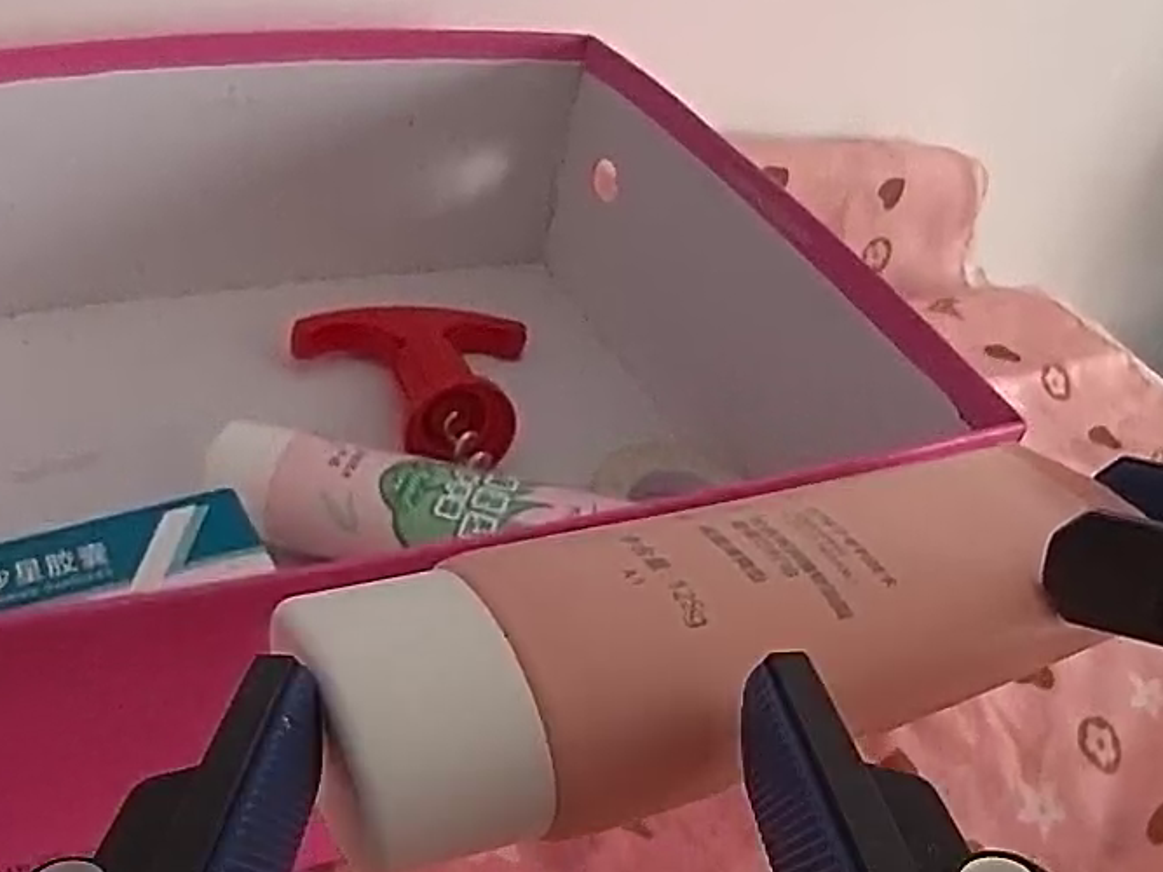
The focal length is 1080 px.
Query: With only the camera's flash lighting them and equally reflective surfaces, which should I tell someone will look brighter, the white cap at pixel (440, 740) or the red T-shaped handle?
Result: The white cap.
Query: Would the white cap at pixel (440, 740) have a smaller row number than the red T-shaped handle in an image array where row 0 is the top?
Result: No.
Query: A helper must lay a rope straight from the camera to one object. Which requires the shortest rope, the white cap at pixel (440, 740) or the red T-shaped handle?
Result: The white cap.
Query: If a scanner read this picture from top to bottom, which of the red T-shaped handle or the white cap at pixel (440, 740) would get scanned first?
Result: The red T-shaped handle.
